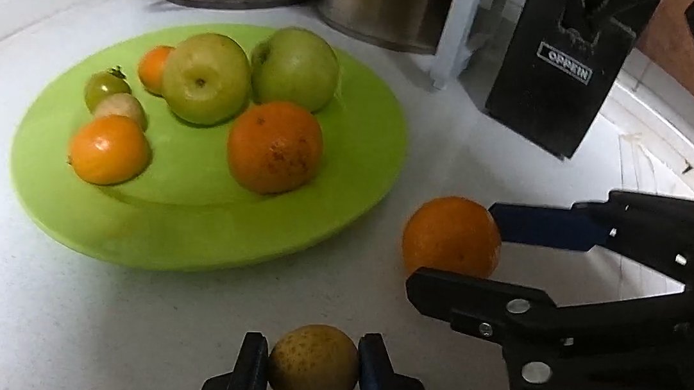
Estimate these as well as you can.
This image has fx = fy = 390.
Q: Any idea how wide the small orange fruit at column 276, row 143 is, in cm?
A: About 4.1 cm across.
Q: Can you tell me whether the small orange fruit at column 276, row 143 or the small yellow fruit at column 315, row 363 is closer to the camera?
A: The small yellow fruit is closer.
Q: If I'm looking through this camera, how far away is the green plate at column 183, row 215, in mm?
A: Estimated at 157 mm.
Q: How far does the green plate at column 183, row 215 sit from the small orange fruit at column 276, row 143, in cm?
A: They're about 4.9 cm apart.
